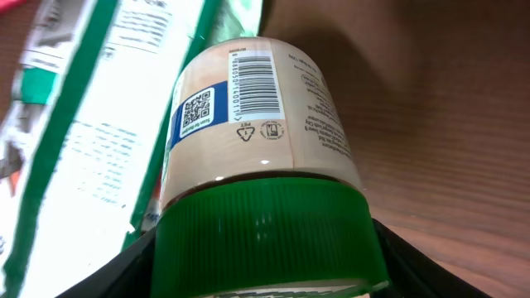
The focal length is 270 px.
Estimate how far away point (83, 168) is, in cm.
13.8
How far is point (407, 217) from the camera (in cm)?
15.4
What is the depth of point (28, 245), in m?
0.144
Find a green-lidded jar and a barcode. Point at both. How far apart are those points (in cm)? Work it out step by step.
Green-lidded jar: at (266, 233), depth: about 5.8 cm
Barcode: at (254, 99), depth: about 8.0 cm
Offset in the image plane: about 3.3 cm
Depth offset = 8.0 - 5.8 = 2.2 cm
Straight-line distance = sqrt(offset in the image plane^2 + depth offset^2) = sqrt(3.3^2 + 2.2^2) = 4.0 cm
